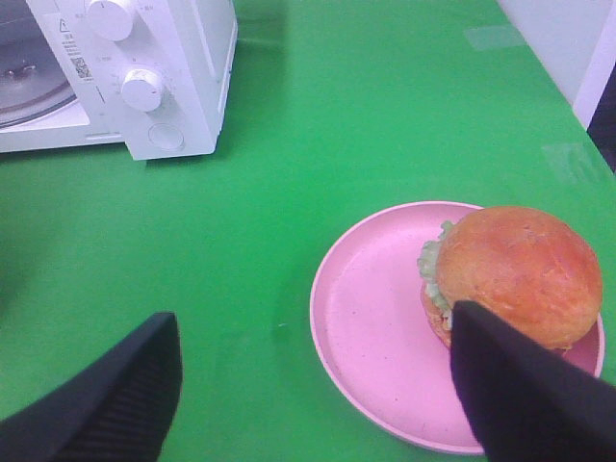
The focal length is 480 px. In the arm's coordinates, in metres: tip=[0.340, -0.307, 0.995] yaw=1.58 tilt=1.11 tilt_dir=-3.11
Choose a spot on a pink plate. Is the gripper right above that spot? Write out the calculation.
Pink plate: at (371, 319)
Going straight down, the gripper lands: below the image
Offset right in the image ≈ 0.046 m
Offset up in the image ≈ 0.141 m
Image right, in the arm's axes = (cos(yaw), sin(yaw)) = (cos(1.58), sin(1.58)) = (-0.009, 1.000)
Image up, in the arm's axes = (-sin(yaw), cos(yaw)) = (-1.000, -0.009)
Move = offset right * image right + offset up * image up = 0.046 * (-0.009, 1.000) + 0.141 * (-1.000, -0.009) = (-0.141, 0.045) m
New position = tip + move = (0.340, -0.307) + (-0.141, 0.045) = (0.199, -0.262) m
Length of the move = sqrt((-0.141)^2 + 0.045^2) = 0.148 m
Lined up (within 0.02 m)? 0.148 >= 0.02, so no
